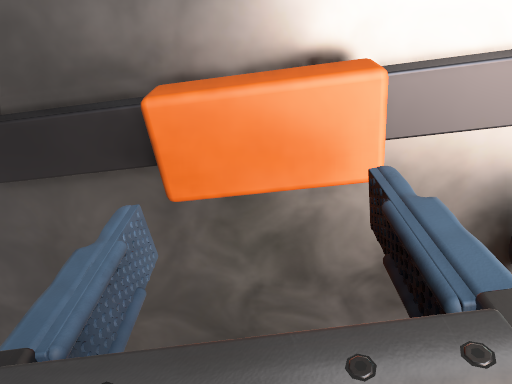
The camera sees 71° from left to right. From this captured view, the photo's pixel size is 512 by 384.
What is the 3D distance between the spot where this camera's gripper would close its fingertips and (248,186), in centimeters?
4.1

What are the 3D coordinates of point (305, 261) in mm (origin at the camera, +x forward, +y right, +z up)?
(283, 39, -55)

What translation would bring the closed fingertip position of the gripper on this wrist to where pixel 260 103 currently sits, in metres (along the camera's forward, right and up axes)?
(0.017, 0.002, 0.052)

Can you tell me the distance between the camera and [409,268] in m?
0.11

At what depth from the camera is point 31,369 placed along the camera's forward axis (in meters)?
0.07

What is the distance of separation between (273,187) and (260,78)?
0.185ft

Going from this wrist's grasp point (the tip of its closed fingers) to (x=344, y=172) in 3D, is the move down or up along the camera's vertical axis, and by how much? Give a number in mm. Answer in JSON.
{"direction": "up", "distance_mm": 20}

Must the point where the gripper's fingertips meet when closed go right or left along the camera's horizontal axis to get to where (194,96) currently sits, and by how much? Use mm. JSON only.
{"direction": "left", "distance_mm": 29}

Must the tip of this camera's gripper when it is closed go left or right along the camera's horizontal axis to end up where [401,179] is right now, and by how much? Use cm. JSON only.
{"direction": "right", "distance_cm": 5.2}

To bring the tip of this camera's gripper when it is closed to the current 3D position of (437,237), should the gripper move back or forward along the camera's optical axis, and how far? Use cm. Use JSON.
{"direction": "back", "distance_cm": 5.7}

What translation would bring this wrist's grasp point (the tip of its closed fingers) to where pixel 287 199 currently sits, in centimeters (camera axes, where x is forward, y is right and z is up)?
(10.2, 2.2, 0.4)

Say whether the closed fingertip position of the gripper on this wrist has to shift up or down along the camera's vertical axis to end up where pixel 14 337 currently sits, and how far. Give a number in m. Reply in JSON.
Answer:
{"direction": "down", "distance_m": 0.027}

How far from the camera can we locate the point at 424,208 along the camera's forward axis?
0.357 feet

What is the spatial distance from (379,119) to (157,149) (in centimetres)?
11.1

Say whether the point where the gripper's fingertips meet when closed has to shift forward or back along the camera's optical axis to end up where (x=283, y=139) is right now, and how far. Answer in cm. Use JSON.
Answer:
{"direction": "forward", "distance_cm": 2.5}

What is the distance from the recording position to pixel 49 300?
0.10 meters

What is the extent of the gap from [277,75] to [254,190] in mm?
60

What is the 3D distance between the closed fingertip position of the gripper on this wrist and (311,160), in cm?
4.9

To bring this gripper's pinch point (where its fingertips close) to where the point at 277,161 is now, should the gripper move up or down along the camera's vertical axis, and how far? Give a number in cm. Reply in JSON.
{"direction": "up", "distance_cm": 2.6}

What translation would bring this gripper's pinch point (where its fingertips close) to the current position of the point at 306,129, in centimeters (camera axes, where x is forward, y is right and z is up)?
(2.2, 2.5, 4.1)
